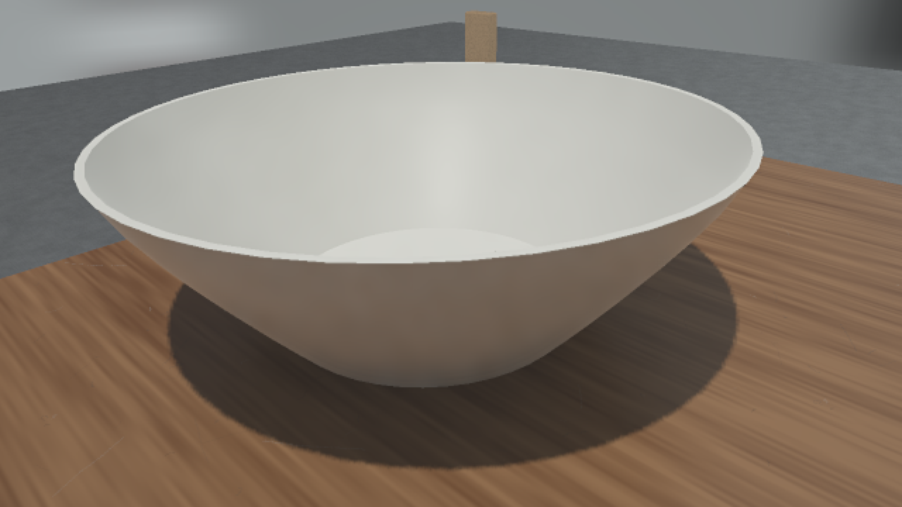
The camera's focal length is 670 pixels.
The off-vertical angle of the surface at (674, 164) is 35 degrees.
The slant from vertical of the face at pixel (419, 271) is 27 degrees.
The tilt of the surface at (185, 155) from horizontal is 57 degrees.
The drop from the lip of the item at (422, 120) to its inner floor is 3 inches.
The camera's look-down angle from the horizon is 26 degrees.
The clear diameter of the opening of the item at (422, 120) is 9 inches.
